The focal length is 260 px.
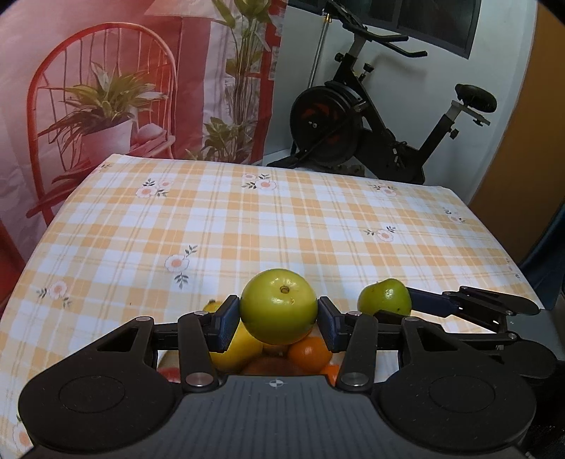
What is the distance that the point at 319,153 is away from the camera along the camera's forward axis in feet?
4.868

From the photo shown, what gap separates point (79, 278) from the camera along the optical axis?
0.261 metres

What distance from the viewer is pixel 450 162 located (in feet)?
3.914

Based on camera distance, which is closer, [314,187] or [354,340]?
[354,340]

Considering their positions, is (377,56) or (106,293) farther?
(377,56)

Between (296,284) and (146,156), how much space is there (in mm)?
645

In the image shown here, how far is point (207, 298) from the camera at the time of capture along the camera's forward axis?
0.282m

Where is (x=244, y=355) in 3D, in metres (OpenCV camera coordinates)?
(-0.026, 0.092, 0.195)

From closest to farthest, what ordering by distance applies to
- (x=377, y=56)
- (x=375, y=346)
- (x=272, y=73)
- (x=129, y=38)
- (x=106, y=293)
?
1. (x=375, y=346)
2. (x=106, y=293)
3. (x=129, y=38)
4. (x=272, y=73)
5. (x=377, y=56)

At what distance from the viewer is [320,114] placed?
133.4 centimetres

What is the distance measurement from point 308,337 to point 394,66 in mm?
1555

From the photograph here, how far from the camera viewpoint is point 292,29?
3.830 ft

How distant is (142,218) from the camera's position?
360 mm

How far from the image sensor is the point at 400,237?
41.4 cm

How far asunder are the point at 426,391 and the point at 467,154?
1.531 meters

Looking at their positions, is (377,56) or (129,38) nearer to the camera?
(129,38)

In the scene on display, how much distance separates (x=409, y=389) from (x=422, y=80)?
157.4 centimetres

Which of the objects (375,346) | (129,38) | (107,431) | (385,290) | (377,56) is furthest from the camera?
(377,56)

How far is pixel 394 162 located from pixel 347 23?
722mm

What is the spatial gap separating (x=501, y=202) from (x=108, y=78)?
1192 millimetres

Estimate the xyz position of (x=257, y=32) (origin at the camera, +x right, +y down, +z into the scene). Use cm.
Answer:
(-6.5, -70.5, 69.6)

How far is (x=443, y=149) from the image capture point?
119.1 centimetres

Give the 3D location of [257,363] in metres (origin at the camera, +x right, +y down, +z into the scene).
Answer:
(-0.015, 0.098, 0.193)
